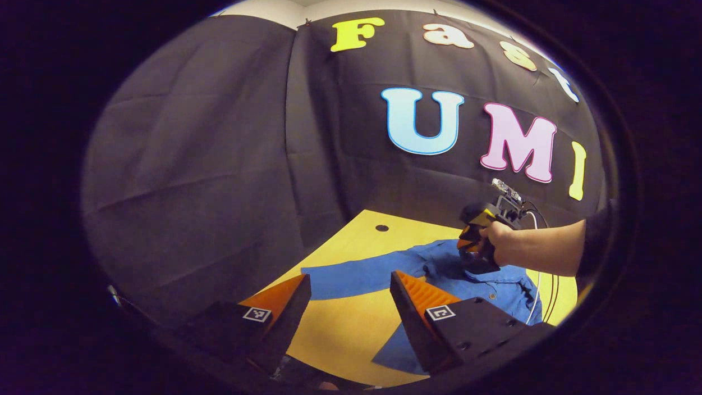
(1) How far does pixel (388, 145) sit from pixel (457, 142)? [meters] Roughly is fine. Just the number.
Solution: 0.29
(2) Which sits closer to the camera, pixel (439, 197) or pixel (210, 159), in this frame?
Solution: pixel (210, 159)
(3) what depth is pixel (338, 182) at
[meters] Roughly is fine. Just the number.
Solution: 0.89
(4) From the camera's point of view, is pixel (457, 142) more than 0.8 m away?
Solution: No.
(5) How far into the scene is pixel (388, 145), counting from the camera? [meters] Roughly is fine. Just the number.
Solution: 0.72
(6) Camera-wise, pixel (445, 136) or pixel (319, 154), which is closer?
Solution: pixel (445, 136)
